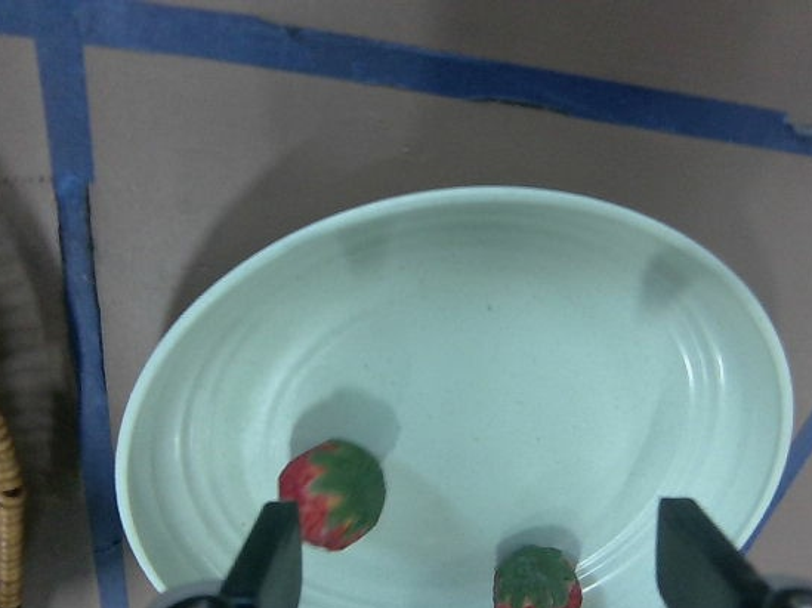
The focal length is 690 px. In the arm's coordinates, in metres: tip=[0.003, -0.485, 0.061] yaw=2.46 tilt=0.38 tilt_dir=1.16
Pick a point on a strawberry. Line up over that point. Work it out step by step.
Strawberry: at (336, 480)
Where the gripper would land: (451, 387)
Offset right in the image ≈ -0.035 m
Offset up in the image ≈ -0.019 m
Image right, in the arm's axes = (cos(yaw), sin(yaw)) = (cos(2.46), sin(2.46)) = (-0.777, 0.630)
Image up, in the arm's axes = (-sin(yaw), cos(yaw)) = (-0.630, -0.777)
Move = offset right · image right + offset up · image up = -0.035 · (-0.777, 0.630) + (-0.019) · (-0.630, -0.777) = (0.039, -0.007) m
New position = tip + move = (0.003, -0.485) + (0.039, -0.007) = (0.042, -0.492) m
Distance to move = √(0.039² + (-0.007)²) = 0.040 m
Lined up already (within 0.02 m)? 0.040 ≥ 0.02, so no
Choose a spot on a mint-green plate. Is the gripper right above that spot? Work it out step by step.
Mint-green plate: at (550, 366)
Where the gripper would land: (451, 387)
Offset right in the image ≈ 0.030 m
Offset up in the image ≈ 0.005 m
Image right, in the arm's axes = (cos(yaw), sin(yaw)) = (cos(2.46), sin(2.46)) = (-0.777, 0.630)
Image up, in the arm's axes = (-sin(yaw), cos(yaw)) = (-0.630, -0.777)
Move = offset right · image right + offset up · image up = 0.030 · (-0.777, 0.630) + 0.005 · (-0.630, -0.777) = (-0.026, 0.015) m
New position = tip + move = (0.003, -0.485) + (-0.026, 0.015) = (-0.023, -0.470) m
Distance to move = √((-0.026)² + 0.015²) = 0.030 m
Lined up (within 0.02 m)? 0.030 ≥ 0.02, so no
